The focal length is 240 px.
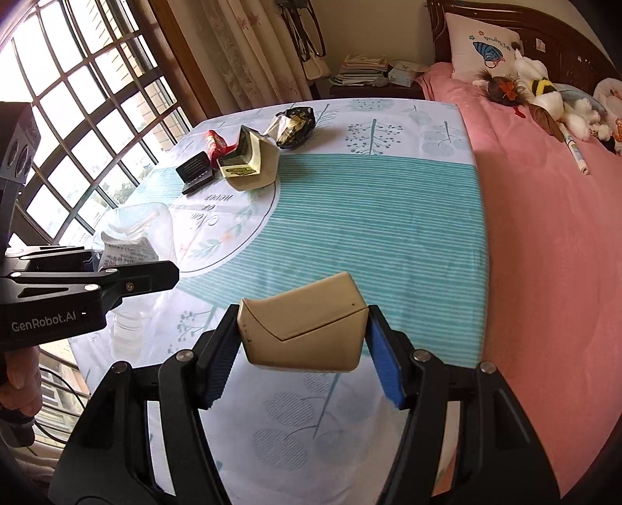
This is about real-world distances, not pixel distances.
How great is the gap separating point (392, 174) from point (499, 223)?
0.249 meters

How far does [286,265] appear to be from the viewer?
219mm

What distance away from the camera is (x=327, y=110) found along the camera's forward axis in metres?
0.401

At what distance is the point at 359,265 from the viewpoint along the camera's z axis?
0.199m

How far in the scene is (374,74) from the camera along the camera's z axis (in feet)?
2.878

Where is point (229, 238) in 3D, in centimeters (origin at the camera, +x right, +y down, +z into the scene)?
(-8.5, -0.5, 26.2)

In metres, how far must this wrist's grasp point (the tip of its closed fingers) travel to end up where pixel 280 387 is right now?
0.078

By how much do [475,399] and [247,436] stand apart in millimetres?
162

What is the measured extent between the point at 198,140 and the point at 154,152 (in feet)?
1.300

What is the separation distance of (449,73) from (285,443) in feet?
4.037

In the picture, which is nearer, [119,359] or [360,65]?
[119,359]

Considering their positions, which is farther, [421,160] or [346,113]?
[346,113]

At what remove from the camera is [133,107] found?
1.954ft

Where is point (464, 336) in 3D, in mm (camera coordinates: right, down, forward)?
(117, 69, 138)

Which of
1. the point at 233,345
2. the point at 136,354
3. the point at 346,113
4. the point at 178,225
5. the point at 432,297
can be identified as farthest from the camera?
the point at 346,113

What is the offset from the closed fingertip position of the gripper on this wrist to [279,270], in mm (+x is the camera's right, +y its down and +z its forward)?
(-24, -12, 89)

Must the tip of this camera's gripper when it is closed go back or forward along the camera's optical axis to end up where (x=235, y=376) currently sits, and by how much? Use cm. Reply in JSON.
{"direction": "forward", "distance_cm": 3.8}

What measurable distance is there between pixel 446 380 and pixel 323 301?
0.208ft

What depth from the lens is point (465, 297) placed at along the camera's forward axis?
154 mm

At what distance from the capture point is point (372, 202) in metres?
0.236

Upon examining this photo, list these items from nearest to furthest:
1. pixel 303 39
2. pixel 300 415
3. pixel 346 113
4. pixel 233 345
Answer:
pixel 233 345
pixel 300 415
pixel 346 113
pixel 303 39

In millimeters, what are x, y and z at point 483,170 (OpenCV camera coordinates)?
(377, -153, 385)

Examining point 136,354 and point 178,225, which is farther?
point 178,225

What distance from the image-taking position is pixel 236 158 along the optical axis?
1.098 feet

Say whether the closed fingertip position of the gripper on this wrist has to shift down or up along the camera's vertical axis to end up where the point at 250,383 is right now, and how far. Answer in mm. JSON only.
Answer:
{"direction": "down", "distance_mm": 74}

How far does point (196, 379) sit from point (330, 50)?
1.470 m

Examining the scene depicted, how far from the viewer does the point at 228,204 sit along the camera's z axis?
301mm
